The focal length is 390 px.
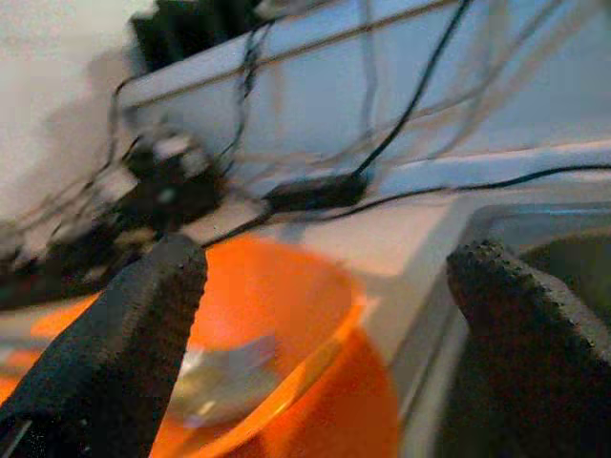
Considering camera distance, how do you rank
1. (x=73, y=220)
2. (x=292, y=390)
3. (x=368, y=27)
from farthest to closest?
1. (x=73, y=220)
2. (x=368, y=27)
3. (x=292, y=390)

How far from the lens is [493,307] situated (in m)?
0.08

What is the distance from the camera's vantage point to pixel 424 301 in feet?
0.88

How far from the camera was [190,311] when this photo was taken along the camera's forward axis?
0.09m

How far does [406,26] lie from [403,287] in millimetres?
267

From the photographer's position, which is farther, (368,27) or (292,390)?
(368,27)

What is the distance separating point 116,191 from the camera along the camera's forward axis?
0.58 metres

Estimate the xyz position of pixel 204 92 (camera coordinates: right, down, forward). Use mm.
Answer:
(-155, -203, 604)

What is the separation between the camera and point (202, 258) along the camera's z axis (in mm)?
96

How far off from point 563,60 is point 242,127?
1.341 feet

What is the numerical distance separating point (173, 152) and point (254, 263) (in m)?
0.39

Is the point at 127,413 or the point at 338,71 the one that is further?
the point at 338,71

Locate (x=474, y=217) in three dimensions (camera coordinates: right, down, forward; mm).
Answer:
(166, -3, 369)

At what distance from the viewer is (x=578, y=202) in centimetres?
33.8

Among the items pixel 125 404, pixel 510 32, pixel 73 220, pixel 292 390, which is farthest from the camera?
pixel 73 220

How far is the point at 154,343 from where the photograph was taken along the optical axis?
0.226 ft

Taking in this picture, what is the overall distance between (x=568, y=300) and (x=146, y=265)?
8.0 centimetres

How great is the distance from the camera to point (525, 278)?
0.07 m

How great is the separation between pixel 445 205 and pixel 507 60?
5.88 inches

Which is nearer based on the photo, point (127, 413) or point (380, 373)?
point (127, 413)

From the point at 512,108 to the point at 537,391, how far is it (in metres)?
0.38

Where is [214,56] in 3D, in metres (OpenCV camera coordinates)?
(-0.125, -0.231, 0.540)

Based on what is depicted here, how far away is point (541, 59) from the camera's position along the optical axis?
0.34 metres
